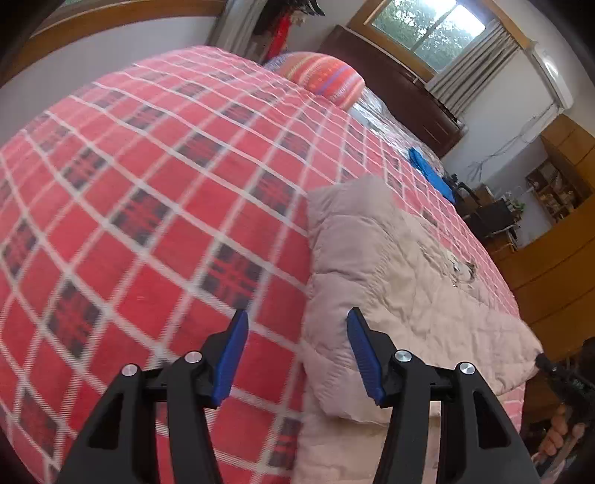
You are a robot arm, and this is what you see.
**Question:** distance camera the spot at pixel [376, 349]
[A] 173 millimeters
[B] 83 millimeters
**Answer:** B

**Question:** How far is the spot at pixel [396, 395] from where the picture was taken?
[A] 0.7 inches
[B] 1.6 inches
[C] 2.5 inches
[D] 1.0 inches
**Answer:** C

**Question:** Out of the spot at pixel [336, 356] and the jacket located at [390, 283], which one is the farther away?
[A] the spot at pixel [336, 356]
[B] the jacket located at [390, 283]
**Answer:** B

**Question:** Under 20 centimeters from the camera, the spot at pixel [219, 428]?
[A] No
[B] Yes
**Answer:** B

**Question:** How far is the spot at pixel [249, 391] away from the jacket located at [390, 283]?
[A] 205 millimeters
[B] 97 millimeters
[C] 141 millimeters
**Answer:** C

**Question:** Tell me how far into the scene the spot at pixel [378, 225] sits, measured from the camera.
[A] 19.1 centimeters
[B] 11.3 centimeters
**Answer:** A

